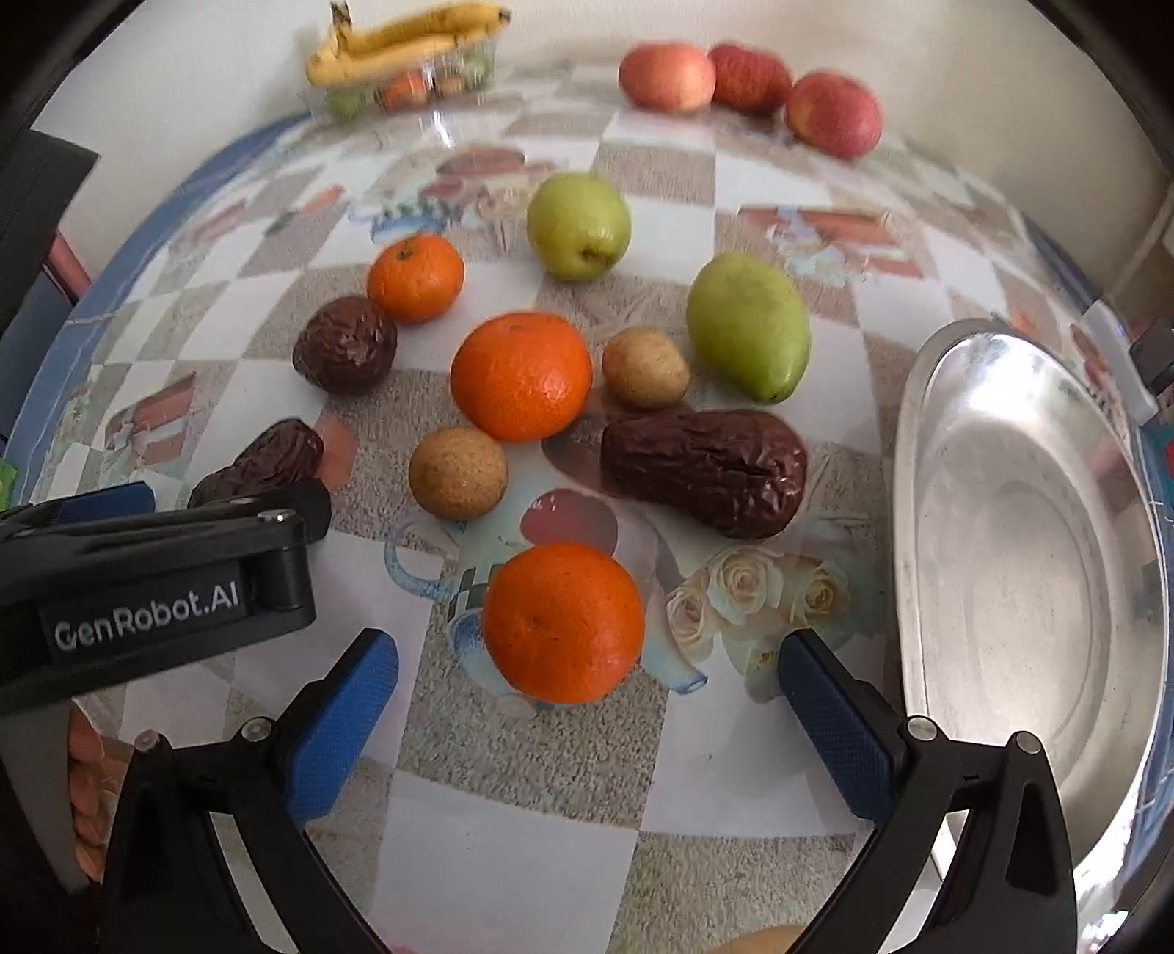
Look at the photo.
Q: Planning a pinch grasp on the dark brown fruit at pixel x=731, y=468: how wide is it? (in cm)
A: 2.8 cm.
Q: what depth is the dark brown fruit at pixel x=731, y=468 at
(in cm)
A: 10.2 cm.
